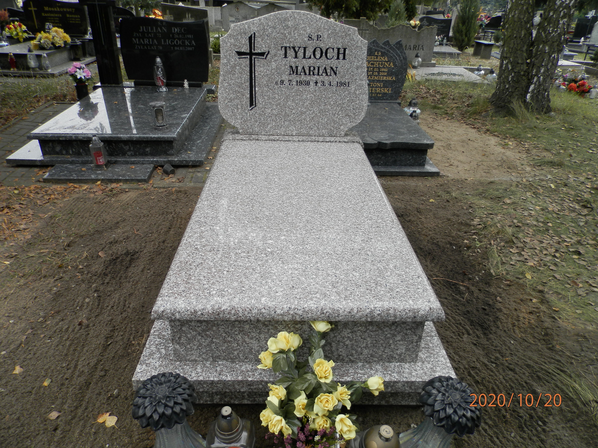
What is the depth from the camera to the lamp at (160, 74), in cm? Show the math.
Opposite edges: (157, 56), (162, 91)
Physical size parallel to the image plane ≈ 34.5 cm
Size in pixels = √((162 − 157)² + (91 − 56)²) = 35 px
Focal length ≈ 430 px
Depth = focal length × physical size / size in pixels = 430 × 34.5 / 35 = 423.9 cm
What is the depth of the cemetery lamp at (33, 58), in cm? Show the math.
Opposite edges: (28, 46), (36, 68)
Physical size parallel to the image plane ≈ 33.7 cm
Size in pixels = √((36 − 28)² + (68 − 46)²) = 23 px
Depth = focal length × physical size / size in pixels = 430 × 33.7 / 23 = 630.0 cm
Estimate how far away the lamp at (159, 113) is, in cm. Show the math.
Opposite edges: (157, 101), (159, 129)
Physical size parallel to the image plane ≈ 22.5 cm
Size in pixels = √((159 − 157)² + (129 − 101)²) = 28 px
Depth = focal length × physical size / size in pixels = 430 × 22.5 / 28 = 345.5 cm
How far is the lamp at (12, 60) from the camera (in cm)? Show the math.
Opposite edges: (10, 52), (14, 70)
Physical size parallel to the image plane ≈ 26.9 cm
Size in pixels = √((14 − 10)² + (70 − 52)²) = 18 px
Depth = focal length × physical size / size in pixels = 430 × 26.9 / 18 = 642.6 cm
